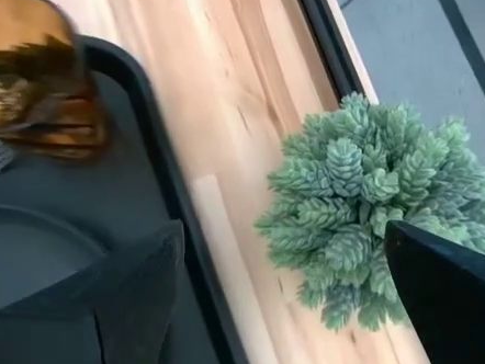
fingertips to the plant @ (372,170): 10 centimeters
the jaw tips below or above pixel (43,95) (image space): below
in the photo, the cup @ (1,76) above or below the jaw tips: above
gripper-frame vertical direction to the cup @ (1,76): up
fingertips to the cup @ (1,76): 21 centimeters
